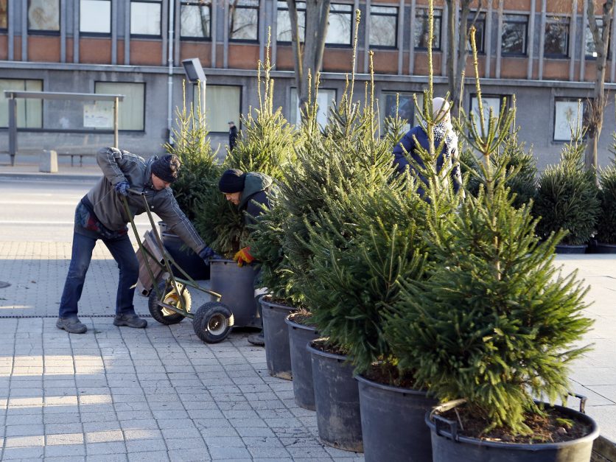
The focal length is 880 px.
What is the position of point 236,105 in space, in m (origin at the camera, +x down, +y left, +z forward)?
(-5.37, 3.08, 37.90)

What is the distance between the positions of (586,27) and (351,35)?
1094 centimetres

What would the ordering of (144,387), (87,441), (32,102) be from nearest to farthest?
(87,441) → (144,387) → (32,102)

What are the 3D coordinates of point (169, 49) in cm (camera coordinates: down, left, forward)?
(-742, 563, 3607)

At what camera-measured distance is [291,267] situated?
6.13 m

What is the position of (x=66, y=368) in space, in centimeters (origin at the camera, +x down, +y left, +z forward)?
(106, 187, 687)

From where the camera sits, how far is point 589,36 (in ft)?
130

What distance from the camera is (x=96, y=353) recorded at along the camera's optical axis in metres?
7.39

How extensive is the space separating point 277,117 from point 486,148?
21.6ft

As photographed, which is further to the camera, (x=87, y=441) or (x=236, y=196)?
(x=236, y=196)

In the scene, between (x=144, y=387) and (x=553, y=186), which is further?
(x=553, y=186)

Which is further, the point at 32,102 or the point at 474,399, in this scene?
the point at 32,102

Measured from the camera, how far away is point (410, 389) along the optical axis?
4340 mm

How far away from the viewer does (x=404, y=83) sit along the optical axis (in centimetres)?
3822

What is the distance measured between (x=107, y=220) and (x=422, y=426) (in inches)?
177

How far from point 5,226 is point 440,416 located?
43.7ft

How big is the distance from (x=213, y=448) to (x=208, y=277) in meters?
5.96

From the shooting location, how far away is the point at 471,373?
12.1ft

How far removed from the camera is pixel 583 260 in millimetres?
12483

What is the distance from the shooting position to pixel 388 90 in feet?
126

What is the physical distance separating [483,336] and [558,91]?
37693 millimetres

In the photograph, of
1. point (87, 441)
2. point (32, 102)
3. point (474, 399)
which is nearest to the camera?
point (474, 399)

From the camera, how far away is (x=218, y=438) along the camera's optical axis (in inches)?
211
